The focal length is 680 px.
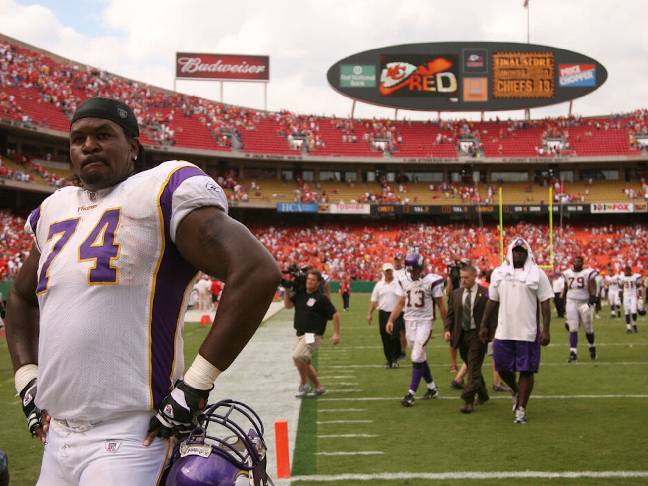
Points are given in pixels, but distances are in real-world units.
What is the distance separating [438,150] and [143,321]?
168ft

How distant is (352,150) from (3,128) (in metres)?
24.3

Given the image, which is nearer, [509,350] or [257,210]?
[509,350]

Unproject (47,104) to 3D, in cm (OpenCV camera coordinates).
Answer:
(-1624, -816, 3980)

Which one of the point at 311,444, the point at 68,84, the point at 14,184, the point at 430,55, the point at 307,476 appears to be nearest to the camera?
the point at 307,476

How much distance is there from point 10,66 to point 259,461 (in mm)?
42459

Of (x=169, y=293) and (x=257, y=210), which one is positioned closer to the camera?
(x=169, y=293)

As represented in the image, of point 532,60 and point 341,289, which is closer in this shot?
point 341,289

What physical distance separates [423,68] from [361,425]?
47.3 metres

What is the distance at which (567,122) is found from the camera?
54.5 metres

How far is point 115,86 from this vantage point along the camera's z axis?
46146mm

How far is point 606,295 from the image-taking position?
29.6m

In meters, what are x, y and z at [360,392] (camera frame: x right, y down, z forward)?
(0.52, 2.13, 9.72)

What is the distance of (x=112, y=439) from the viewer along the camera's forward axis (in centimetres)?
211

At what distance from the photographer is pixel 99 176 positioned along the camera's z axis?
234 cm

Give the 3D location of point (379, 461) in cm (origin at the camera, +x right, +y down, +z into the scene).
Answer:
(50, 198, 615)

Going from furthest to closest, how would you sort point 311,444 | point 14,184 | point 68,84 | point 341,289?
point 68,84
point 14,184
point 341,289
point 311,444

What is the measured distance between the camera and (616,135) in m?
52.2

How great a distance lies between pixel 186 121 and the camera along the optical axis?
49082mm

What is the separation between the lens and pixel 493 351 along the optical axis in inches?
318

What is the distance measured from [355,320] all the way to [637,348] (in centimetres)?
950

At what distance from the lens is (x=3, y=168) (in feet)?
117

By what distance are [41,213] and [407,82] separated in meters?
51.0
